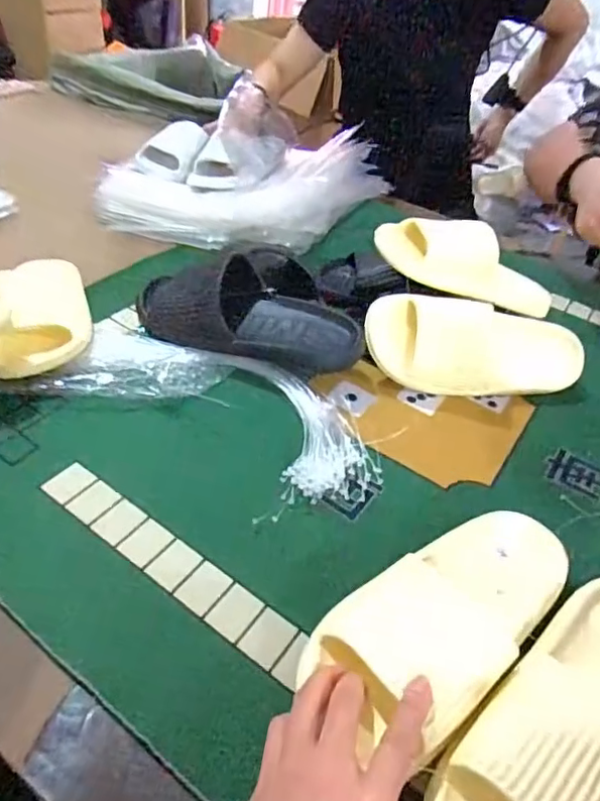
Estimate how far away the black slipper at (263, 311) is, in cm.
65.3
